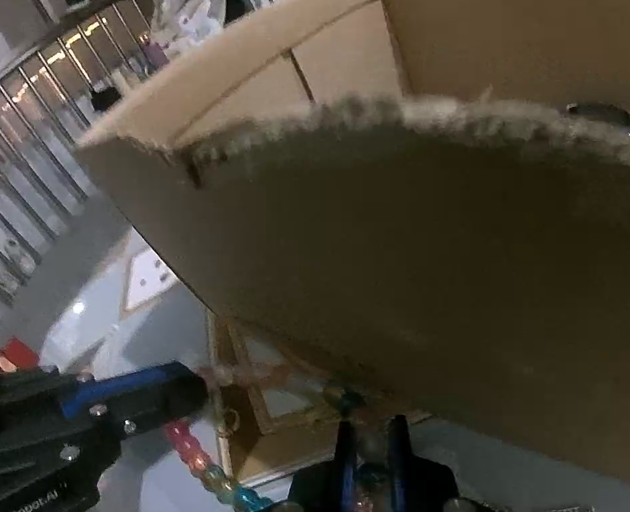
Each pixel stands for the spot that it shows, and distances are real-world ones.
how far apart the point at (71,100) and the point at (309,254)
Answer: 101.6 inches.
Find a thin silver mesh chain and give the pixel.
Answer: Not found.
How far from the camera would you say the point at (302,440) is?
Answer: 5.6 inches.
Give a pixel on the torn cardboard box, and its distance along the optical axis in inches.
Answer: (507,305), 2.3 inches
